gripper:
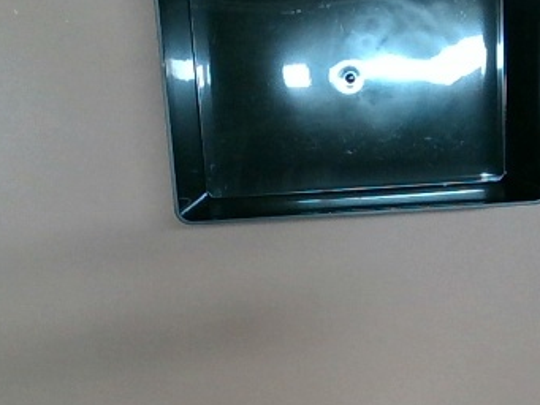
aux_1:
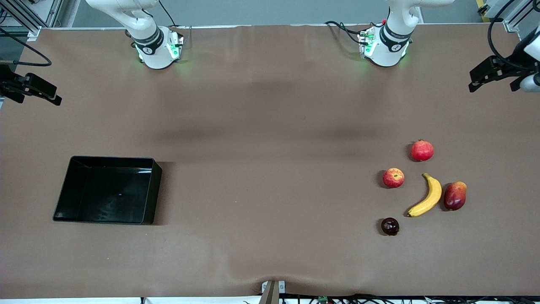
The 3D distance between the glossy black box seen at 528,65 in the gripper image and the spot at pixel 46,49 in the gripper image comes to 46.0 centimeters.
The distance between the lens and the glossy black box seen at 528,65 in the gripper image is 54.8 centimeters.
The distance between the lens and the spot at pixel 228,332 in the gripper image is 64.6 centimeters.
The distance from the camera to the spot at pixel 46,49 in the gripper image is 62.7 centimeters.
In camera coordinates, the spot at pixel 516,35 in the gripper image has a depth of 56.6 centimeters.
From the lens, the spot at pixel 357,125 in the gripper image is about 61.1 centimeters away.
